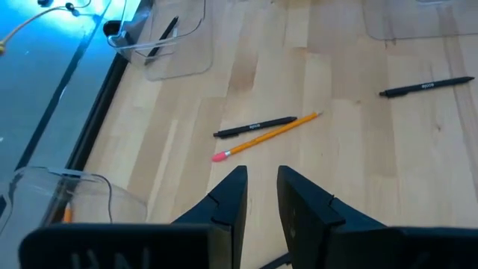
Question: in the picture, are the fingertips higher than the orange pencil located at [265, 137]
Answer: No.

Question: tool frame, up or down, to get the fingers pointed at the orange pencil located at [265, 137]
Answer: Shift down.

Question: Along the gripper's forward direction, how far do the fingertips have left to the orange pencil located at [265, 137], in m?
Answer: Something like 0.28m.

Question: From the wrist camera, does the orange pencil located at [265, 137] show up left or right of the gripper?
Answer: For the orange pencil located at [265, 137], it's right.

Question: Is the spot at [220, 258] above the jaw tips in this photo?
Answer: No.

